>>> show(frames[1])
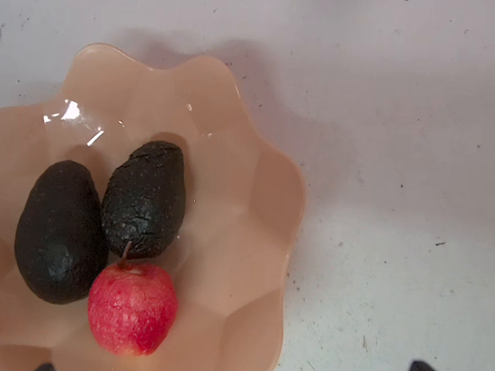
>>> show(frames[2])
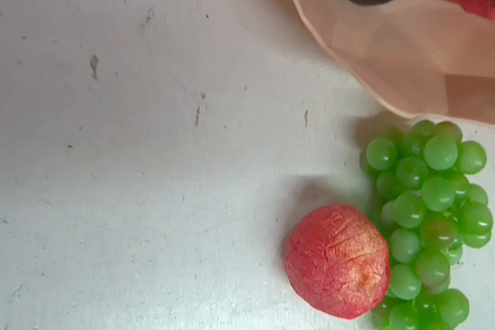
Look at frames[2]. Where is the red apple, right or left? right
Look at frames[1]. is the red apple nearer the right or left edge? left
